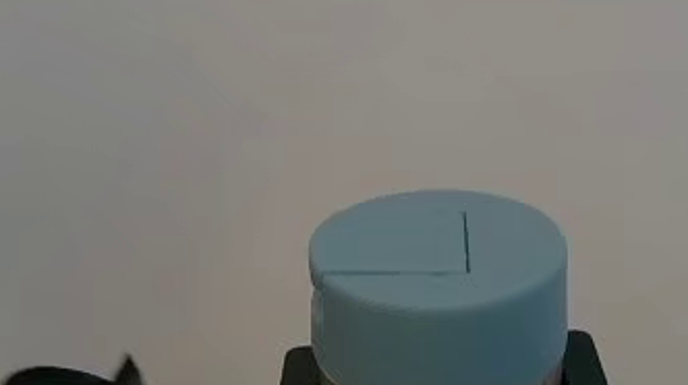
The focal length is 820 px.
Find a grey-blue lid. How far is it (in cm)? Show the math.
Location: (440, 284)
Edges: (313, 301), (566, 301)
Size in pixels = 566 - 313 = 253 px
Actual size ≈ 4.3 cm
Distance from the camera = focal length · actual size / size in pixels = 820 · 4.3 / 253 = 13.9 cm
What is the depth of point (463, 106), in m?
0.369
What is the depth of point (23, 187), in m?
0.455
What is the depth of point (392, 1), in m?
0.378
